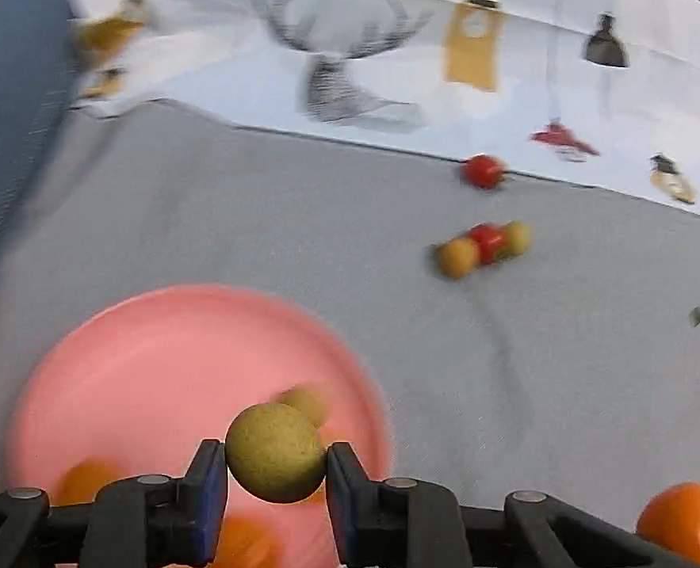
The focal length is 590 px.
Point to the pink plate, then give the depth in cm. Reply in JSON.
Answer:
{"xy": [168, 354], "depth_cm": 33.6}

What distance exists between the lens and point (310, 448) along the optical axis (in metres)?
0.139

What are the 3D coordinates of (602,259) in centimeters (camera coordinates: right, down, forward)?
(22.1, -2.3, 48.2)

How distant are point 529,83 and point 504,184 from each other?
0.595 ft

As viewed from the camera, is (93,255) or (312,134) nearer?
(93,255)

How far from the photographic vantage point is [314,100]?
1.788 ft

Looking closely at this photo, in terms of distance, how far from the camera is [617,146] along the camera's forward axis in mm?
603

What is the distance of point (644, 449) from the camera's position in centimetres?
36.5

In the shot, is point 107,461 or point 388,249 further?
point 388,249

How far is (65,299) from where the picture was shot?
1.097ft

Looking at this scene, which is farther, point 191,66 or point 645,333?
point 191,66

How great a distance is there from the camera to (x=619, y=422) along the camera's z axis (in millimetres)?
376

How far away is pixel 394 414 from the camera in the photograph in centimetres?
35.3

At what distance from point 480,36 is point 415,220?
0.926 feet

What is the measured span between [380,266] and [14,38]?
32.8 cm

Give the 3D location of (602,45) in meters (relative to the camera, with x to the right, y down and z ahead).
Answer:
(0.306, -0.284, 0.619)

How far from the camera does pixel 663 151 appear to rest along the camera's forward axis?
616mm

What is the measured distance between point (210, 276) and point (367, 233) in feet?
0.417
